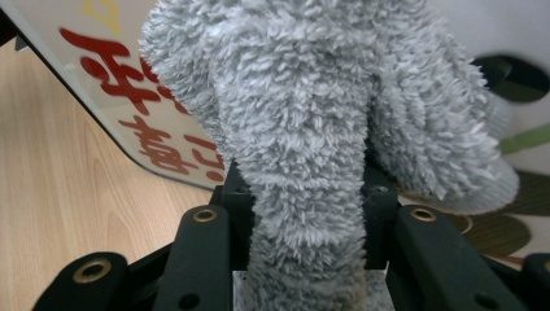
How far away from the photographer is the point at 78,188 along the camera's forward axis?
0.26m

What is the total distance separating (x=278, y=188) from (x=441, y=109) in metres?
0.04

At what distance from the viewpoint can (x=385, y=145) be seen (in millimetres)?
79

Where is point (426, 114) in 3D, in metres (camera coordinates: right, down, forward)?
(0.038, -0.010, 0.070)

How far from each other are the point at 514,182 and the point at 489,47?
3.6cm

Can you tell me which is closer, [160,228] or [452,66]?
[452,66]

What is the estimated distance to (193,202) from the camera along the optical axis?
222 mm

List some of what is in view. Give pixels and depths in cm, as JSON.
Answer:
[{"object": "cloth", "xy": [311, 117], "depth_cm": 6.7}]

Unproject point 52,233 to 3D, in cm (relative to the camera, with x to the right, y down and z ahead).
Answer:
(-19.6, 7.0, 24.7)

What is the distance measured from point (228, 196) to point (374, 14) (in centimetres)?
5.7

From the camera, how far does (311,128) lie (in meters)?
0.07

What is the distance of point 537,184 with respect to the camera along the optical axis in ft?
0.33

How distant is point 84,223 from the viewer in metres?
0.24

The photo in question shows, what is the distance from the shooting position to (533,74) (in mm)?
74

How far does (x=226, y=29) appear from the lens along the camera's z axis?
0.219 ft

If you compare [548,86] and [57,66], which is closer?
[548,86]

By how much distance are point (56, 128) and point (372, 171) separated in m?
0.33

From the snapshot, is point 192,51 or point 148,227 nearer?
point 192,51
